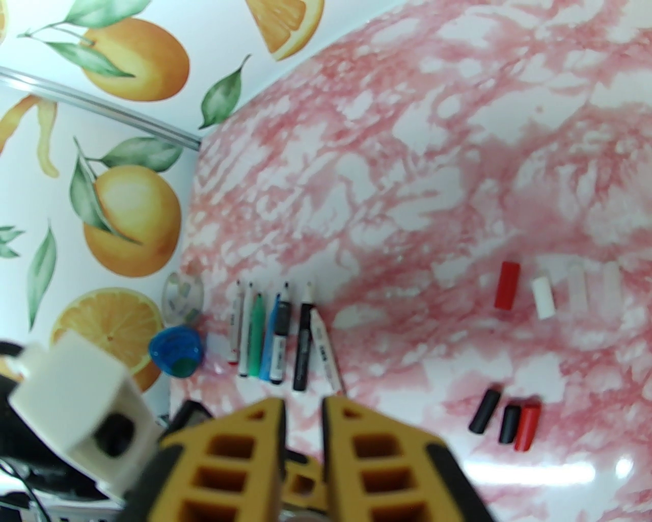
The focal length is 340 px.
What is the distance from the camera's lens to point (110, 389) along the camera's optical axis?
8.2 cm

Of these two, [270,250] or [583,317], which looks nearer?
[583,317]

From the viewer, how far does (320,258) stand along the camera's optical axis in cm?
40.8

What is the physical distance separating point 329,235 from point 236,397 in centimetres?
28.4

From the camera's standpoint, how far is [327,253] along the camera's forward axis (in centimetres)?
40.1

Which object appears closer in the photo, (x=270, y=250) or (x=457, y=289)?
(x=457, y=289)

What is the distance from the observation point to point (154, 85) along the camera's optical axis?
0.644m

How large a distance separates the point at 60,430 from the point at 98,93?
2.739 ft

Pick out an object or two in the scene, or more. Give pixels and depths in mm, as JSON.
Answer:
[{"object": "pink marbled table", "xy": [407, 153], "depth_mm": 344}, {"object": "red cap", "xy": [507, 286], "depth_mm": 228}, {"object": "white cap", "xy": [544, 298], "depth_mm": 203}]

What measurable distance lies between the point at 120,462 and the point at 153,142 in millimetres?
855

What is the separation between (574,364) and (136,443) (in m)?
0.279

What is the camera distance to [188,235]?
72.7 cm

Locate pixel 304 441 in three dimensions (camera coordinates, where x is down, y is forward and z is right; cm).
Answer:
(23.2, 35.6, -0.2)

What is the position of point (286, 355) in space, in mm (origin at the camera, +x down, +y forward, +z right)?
(136, 411, -24)

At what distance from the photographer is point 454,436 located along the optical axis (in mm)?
236

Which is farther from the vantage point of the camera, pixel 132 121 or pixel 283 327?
pixel 132 121

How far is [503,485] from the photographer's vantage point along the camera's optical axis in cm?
18.5

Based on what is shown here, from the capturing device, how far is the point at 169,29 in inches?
19.31
